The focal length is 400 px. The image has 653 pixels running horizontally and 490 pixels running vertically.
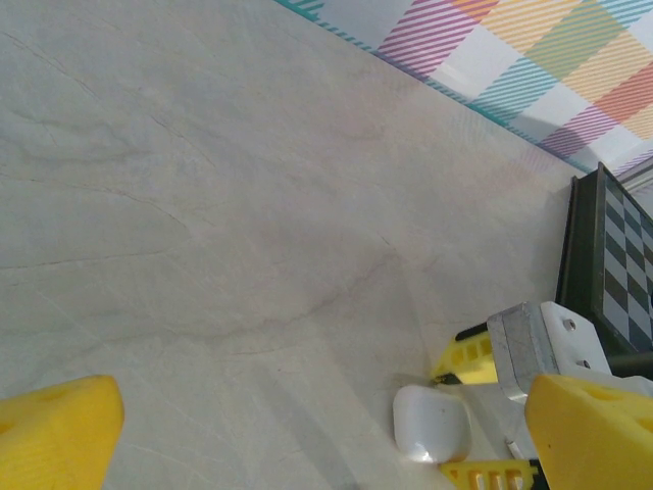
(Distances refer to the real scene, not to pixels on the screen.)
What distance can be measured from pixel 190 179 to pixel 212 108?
7.0cm

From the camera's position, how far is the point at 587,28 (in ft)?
1.63

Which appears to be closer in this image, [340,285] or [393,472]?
[393,472]

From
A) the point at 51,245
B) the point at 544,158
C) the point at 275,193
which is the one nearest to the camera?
the point at 51,245

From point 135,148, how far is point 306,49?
227 millimetres

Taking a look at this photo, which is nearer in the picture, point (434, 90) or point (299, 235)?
point (299, 235)

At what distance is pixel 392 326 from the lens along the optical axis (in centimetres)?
29.4

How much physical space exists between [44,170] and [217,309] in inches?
4.66

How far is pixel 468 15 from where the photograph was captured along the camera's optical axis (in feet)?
1.54

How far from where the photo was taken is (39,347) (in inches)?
6.95

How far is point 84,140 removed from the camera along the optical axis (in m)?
0.23

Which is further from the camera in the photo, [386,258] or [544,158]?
[544,158]

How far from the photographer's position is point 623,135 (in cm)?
67.7

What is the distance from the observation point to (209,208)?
0.839ft

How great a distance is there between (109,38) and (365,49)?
317 millimetres

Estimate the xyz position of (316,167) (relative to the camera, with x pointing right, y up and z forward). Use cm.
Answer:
(-0.3, 6.4, 32.7)

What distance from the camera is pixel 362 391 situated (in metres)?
0.26

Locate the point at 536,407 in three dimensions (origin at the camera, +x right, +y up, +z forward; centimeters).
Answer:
(4.9, -3.6, 9.0)

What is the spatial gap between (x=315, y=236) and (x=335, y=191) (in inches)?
2.06

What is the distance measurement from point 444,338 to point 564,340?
0.485ft

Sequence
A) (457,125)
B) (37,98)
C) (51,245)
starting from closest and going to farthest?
1. (51,245)
2. (37,98)
3. (457,125)

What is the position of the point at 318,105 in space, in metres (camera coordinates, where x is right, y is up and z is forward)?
(-0.002, 0.129, 0.367)

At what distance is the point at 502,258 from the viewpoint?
16.48 inches
